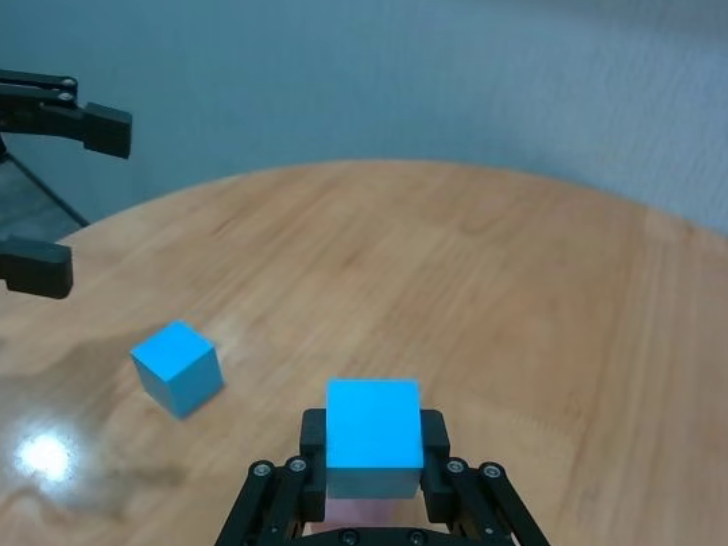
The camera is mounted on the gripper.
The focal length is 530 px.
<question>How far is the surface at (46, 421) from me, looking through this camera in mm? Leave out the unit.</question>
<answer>257</answer>
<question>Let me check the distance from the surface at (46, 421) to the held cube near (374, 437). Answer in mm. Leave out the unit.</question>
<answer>197</answer>
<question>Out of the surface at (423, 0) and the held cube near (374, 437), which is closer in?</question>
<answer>held cube near (374, 437)</answer>
